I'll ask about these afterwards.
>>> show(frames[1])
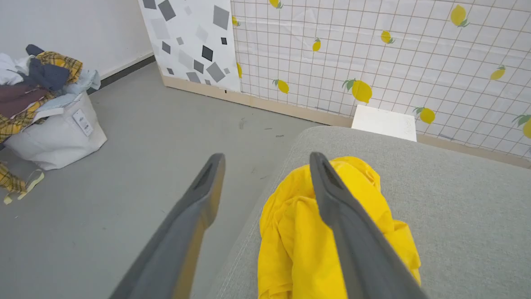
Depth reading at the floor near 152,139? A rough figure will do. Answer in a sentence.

Along the camera's viewing axis, the floor near 152,139 is 1034 mm out.

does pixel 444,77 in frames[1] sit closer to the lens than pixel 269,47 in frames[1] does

yes

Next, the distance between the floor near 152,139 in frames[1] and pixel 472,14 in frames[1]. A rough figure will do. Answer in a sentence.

In the real scene, the floor near 152,139 in frames[1] and pixel 472,14 in frames[1] are separated by 1275 mm, point to point.

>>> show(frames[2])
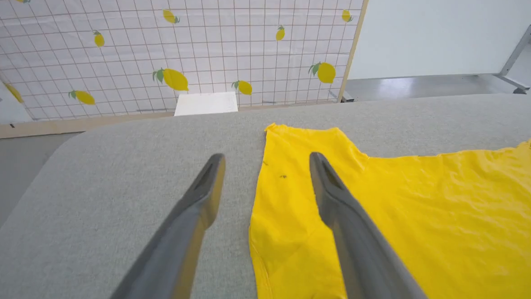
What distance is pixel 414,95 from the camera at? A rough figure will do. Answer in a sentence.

Measured from the camera, pixel 414,95 is 1311 mm away.

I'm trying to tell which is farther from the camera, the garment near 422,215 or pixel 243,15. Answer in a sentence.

Between the garment near 422,215 and pixel 243,15, the object deeper in the scene is pixel 243,15.

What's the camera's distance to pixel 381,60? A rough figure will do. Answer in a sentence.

The camera's distance to pixel 381,60 comes out to 1124 mm.

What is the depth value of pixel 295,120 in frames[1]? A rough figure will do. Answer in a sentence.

The camera sees pixel 295,120 in frames[1] at a depth of 1118 mm.

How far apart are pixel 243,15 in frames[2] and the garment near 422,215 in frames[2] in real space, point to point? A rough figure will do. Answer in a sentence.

The distance of pixel 243,15 in frames[2] from the garment near 422,215 in frames[2] is about 738 mm.

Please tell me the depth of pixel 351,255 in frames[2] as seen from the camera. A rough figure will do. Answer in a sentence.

The camera's distance to pixel 351,255 in frames[2] comes out to 65 mm.

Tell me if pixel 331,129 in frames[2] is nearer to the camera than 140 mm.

no

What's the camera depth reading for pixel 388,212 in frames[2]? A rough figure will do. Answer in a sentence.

Pixel 388,212 in frames[2] appears at a camera distance of 235 mm.

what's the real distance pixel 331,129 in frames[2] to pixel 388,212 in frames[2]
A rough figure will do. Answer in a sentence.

A straight line from pixel 331,129 in frames[2] to pixel 388,212 in frames[2] would be 140 mm long.

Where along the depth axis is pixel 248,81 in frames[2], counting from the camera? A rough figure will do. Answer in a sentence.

Looking through the camera, pixel 248,81 in frames[2] is about 870 mm away.

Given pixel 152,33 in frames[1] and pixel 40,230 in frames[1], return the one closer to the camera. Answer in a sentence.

Comparing pixel 152,33 in frames[1] and pixel 40,230 in frames[1], the smaller distance from the camera belongs to pixel 40,230 in frames[1].

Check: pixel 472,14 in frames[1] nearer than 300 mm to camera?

no

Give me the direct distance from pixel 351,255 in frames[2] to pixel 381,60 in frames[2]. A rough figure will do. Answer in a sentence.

The estimated distance from pixel 381,60 in frames[2] to pixel 351,255 in frames[2] is 1298 mm.

